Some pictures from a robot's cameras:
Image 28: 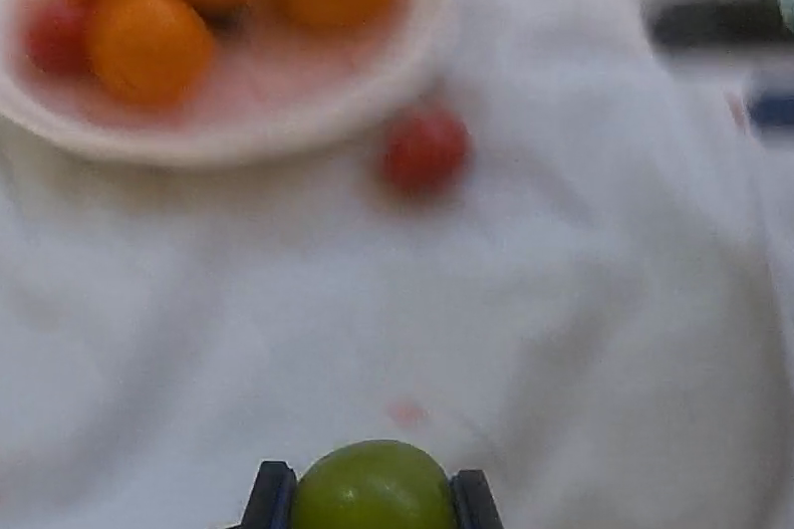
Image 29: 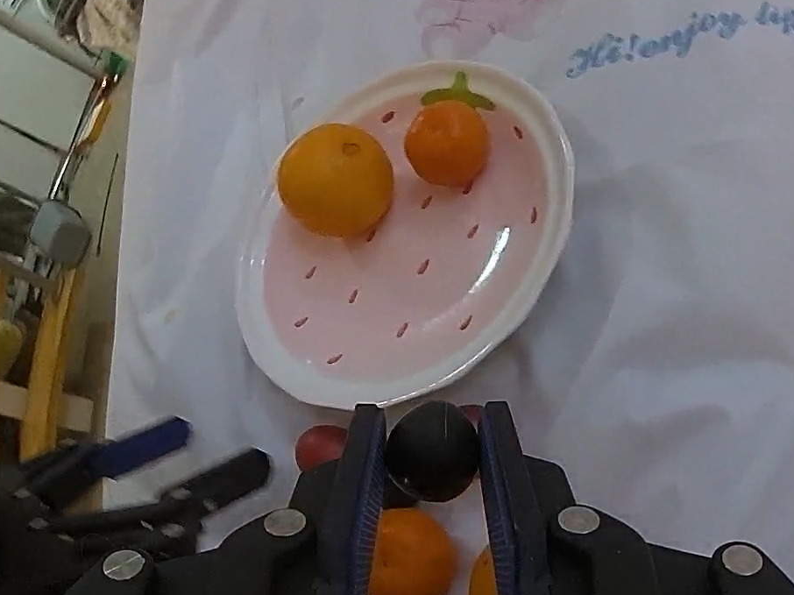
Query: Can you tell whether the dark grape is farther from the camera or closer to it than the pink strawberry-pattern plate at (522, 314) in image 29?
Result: closer
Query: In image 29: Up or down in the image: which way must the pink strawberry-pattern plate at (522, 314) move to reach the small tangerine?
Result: up
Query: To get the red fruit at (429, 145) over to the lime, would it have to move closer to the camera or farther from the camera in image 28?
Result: closer
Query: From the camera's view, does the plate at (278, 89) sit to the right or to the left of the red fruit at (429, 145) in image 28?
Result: left
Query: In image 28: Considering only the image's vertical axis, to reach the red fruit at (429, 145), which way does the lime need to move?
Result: up
